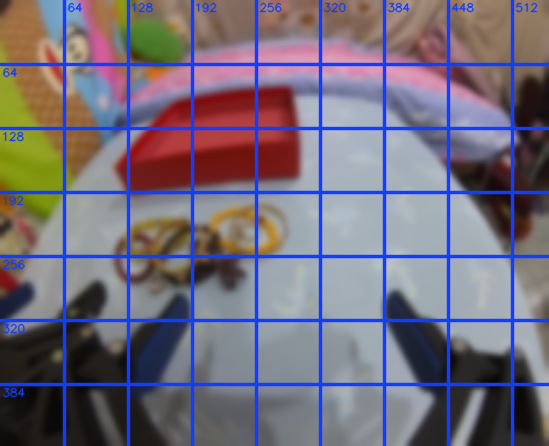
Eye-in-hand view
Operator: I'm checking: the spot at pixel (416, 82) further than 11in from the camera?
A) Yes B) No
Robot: A
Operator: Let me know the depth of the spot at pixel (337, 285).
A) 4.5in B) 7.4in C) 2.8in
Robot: B
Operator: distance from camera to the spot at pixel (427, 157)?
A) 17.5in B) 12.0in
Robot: B
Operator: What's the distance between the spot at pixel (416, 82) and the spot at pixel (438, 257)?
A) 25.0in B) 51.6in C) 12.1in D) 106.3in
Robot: A
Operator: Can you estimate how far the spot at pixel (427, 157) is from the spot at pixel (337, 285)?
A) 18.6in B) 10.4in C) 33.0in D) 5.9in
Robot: B
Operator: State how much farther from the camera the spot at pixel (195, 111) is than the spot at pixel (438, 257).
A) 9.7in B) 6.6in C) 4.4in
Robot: A
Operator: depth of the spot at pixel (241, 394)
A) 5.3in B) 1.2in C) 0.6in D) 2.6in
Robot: A
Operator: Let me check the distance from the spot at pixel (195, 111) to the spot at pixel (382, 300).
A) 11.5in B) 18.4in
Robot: B
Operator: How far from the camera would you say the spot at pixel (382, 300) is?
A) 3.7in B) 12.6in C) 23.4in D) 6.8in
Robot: D
